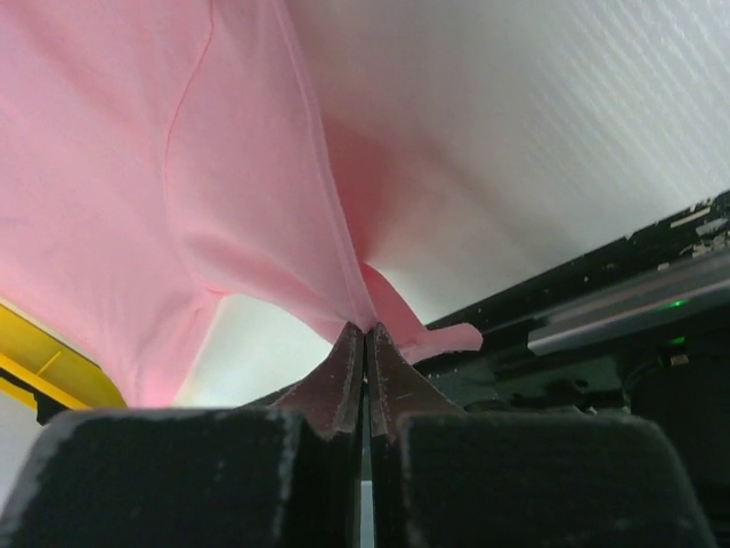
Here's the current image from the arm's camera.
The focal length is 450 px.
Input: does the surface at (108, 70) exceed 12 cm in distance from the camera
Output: yes
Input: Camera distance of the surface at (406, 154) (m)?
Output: 0.191 m
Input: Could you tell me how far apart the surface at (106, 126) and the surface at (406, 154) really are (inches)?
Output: 7.3 in
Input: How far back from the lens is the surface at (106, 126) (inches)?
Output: 10.2 in
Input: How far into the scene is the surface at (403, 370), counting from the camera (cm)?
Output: 9.8 cm
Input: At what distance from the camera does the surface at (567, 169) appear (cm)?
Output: 16.9 cm
